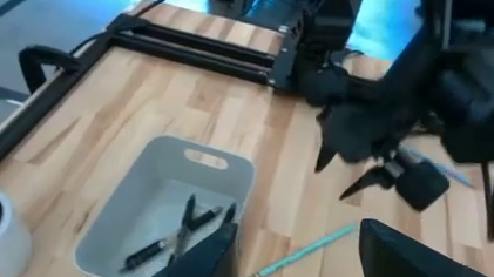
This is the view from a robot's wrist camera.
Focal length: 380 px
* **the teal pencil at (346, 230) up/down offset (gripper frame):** 20 cm down.
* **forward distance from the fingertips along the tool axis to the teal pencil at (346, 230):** 36 cm.
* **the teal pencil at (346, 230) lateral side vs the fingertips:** Right.
